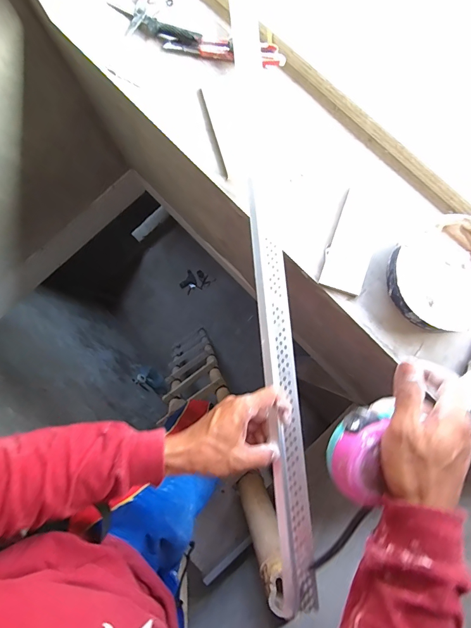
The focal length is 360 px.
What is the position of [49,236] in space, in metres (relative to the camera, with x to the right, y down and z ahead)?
(-0.569, -0.237, 1.095)

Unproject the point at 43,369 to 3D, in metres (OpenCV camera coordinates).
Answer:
(-0.972, 0.281, 1.815)

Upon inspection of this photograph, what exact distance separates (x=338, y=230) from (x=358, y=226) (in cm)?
2.9

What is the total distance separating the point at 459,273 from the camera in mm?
482

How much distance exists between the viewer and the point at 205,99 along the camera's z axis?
1.748ft

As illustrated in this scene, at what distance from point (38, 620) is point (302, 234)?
465 millimetres

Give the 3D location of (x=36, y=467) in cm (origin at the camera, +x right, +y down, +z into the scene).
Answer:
(-18.4, 14.2, 33.1)

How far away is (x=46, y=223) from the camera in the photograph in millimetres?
1037

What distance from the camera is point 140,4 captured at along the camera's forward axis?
563 millimetres

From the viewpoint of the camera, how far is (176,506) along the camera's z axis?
21.07 inches

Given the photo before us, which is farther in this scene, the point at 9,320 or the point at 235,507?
the point at 9,320

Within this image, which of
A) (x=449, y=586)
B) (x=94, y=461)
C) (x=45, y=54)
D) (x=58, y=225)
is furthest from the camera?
(x=58, y=225)

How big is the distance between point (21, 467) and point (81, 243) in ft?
3.458

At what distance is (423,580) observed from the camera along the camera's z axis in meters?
0.248

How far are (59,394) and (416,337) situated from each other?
177.7 cm

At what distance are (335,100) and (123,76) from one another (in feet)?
1.498

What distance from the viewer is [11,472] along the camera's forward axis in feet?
1.056

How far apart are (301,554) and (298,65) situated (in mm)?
904

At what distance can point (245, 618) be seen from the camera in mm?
672

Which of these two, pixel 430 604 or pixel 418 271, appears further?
pixel 418 271

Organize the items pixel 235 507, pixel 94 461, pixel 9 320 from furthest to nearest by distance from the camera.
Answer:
pixel 9 320, pixel 235 507, pixel 94 461

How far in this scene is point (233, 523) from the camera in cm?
86.9

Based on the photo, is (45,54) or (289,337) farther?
(45,54)
